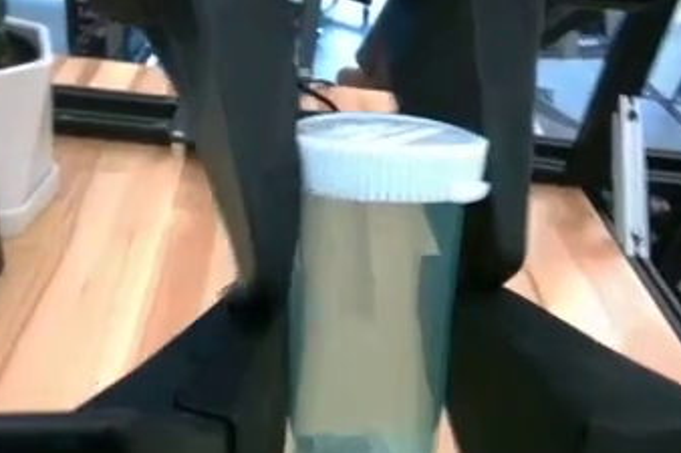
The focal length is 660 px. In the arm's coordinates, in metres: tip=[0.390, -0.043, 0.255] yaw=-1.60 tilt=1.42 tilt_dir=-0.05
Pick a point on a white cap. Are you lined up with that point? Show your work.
White cap: at (379, 158)
Spot straight below the gripper: (358, 287)
Error right in the image ≈ -0.005 m, after correcting for the viewing angle (in raw pixels, the point is right of the landing spot)
Error up in the image ≈ -0.015 m, after correcting for the viewing angle (in raw pixels, the point is above the landing spot)
Image right, in the arm's axes = (cos(yaw), sin(yaw)) = (cos(-1.60), sin(-1.60)) = (-0.029, -1.000)
Image up, in the arm's axes = (-sin(yaw), cos(yaw)) = (1.000, -0.029)
Move = error right × image right + error up × image up = -0.005 × (-0.029, -1.000) + (-0.015) × (1.000, -0.029) = (-0.015, 0.005) m
Goal = tip + move = (0.390, -0.043) + (-0.015, 0.005) = (0.375, -0.038) m
Distance to move = √((-0.015)² + 0.005²) = 0.016 m
Lined up (within 0.02 m)? 0.016 < 0.02, so yes
